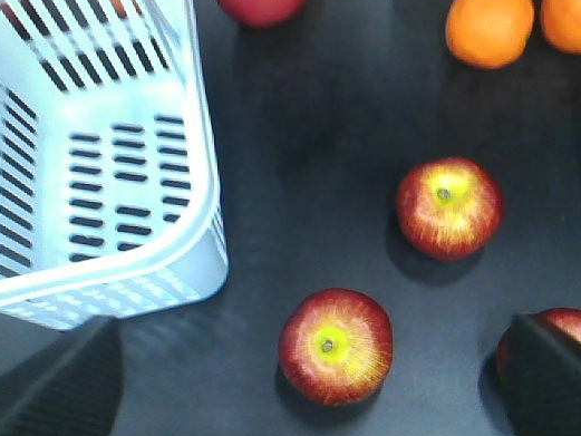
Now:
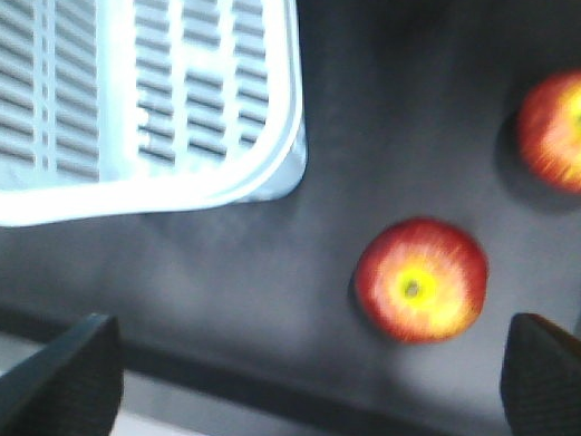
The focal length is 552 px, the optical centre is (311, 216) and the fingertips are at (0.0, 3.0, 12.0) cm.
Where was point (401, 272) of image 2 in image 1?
[316, 332]
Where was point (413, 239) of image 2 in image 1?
[323, 301]
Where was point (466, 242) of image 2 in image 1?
[368, 300]
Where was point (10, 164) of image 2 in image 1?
out of view
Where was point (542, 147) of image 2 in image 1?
[415, 219]
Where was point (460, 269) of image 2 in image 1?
[365, 321]
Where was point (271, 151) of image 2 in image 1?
[194, 221]
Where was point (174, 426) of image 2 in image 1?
out of view
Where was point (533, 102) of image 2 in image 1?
[402, 187]
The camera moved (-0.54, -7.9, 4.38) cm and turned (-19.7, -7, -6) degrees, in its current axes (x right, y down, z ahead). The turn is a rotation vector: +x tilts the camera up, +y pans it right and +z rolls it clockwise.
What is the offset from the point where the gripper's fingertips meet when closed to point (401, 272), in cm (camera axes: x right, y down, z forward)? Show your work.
Match in image 1: (316, 332)
Lens distortion: small
Corrected for the turn = (316, 332) rotated by (19.7, 7, 6) degrees = (382, 144)
Shift in y = 144 - 272 = -128 px
Pixels from centre = 144 - 216 = -72 px
Depth = (focal length * move down - pixels from centre * move ahead) / shift = (552 * (-7.9) - (-72) * 4.38) / (-128) = (-4360.8 - (-315.36)) / (-128) = -4045.44 / (-128) = 31.6 cm
Right of the camera = (x - centre x) * depth / focal length = (401 - 311) * 31.6 / 552 = 5.2 cm
Down from the camera = (y - centre y) * depth / focal length = (272 - 216) * 31.6 / 552 = 3.2 cm
Offset = (right, down, depth) - fingertips = (5.2, 3.2, 31.6) - (0.0, 3.0, 12.0) = (5.2, 0.2, 19.6) cm
Between the fingers? no
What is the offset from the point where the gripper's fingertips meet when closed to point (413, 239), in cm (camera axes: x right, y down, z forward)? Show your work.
Match in image 1: (323, 301)
Lens distortion: small
Corrected for the turn = (323, 301) rotated by (19.7, 7, 6) degrees = (393, 114)
Shift in y = 114 - 239 = -125 px
Pixels from centre = 114 - 216 = -102 px
Depth = (focal length * move down - pixels from centre * move ahead) / shift = (552 * (-7.9) - (-102) * 4.38) / (-125) = (-4360.8 - (-446.76)) / (-125) = -3914.04 / (-125) = 31.3 cm
Right of the camera = (x - centre x) * depth / focal length = (413 - 311) * 31.3 / 552 = 5.8 cm
Down from the camera = (y - centre y) * depth / focal length = (239 - 216) * 31.3 / 552 = 1.3 cm
Offset = (right, down, depth) - fingertips = (5.8, 1.3, 31.3) - (0.0, 3.0, 12.0) = (5.8, -1.7, 19.3) cm
Between the fingers? no
